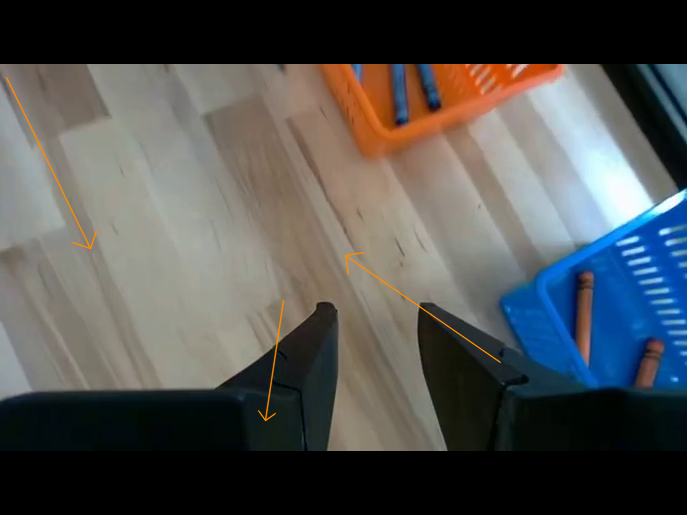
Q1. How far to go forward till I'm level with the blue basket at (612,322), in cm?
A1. 9.6

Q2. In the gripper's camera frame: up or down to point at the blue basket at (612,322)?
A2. down

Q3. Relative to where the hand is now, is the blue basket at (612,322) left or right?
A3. right

